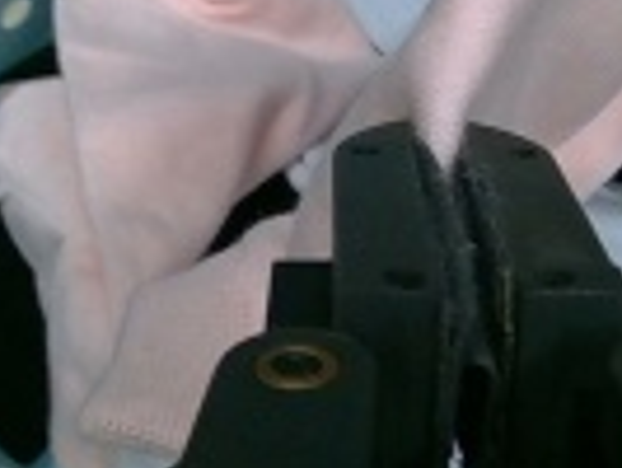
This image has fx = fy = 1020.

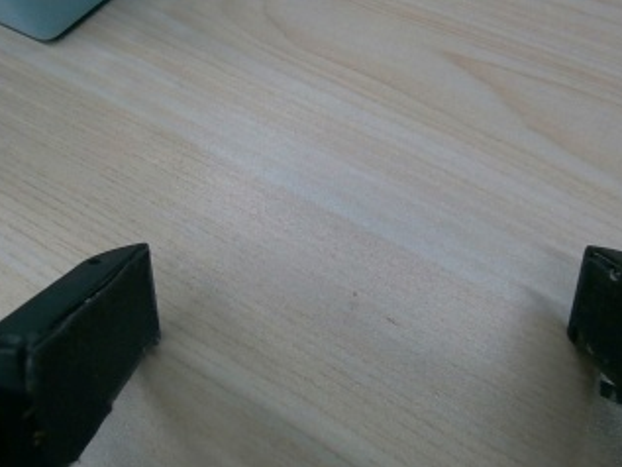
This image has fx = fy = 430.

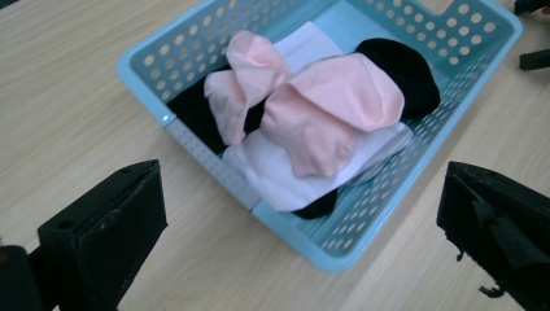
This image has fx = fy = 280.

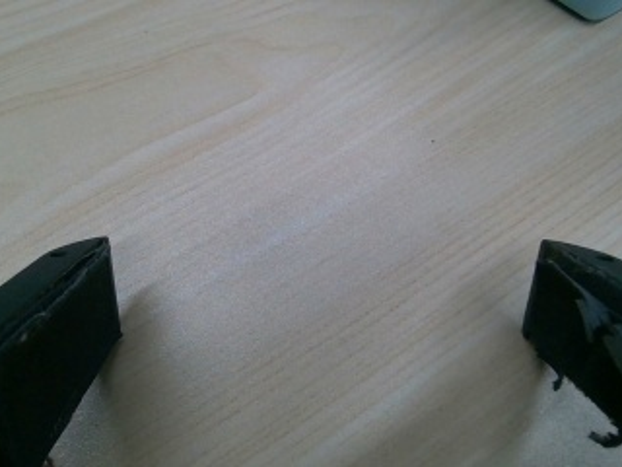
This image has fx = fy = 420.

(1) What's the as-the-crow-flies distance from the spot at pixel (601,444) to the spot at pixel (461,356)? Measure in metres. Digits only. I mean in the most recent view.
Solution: 0.031
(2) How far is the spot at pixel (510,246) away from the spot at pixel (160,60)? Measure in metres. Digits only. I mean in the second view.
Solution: 0.121
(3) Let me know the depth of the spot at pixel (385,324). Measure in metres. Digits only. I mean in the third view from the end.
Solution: 0.097
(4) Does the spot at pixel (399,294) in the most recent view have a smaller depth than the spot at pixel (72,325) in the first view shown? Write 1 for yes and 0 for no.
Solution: 1
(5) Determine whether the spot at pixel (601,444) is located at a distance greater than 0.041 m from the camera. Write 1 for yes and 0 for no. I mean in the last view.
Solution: 1
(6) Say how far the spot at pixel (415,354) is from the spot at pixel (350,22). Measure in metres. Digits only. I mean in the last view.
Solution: 0.110
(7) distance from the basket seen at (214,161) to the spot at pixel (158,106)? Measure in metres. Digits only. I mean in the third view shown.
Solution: 0.055
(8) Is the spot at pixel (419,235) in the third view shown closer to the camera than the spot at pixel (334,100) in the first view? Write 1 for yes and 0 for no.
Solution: 0
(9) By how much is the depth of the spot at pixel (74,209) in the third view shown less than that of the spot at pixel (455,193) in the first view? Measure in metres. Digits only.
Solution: 0.054
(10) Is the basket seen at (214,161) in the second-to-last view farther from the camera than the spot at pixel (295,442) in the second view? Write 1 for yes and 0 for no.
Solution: 1
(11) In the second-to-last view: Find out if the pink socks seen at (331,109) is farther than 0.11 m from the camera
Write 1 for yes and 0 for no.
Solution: 1
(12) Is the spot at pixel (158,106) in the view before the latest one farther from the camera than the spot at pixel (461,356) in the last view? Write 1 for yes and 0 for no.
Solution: 1
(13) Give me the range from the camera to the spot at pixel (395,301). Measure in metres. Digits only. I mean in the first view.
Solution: 0.083
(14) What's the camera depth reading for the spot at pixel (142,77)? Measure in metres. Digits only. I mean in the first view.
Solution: 0.208
